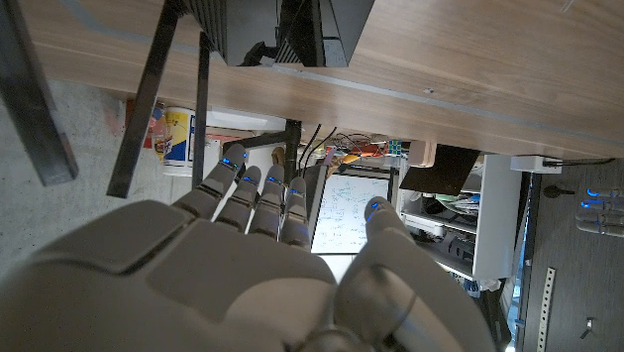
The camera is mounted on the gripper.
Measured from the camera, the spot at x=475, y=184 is 217cm away.
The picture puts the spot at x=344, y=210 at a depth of 257cm.
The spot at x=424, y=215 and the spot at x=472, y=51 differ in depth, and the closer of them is the spot at x=472, y=51.
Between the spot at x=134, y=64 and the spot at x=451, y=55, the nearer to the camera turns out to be the spot at x=451, y=55.
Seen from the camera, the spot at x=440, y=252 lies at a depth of 253cm.
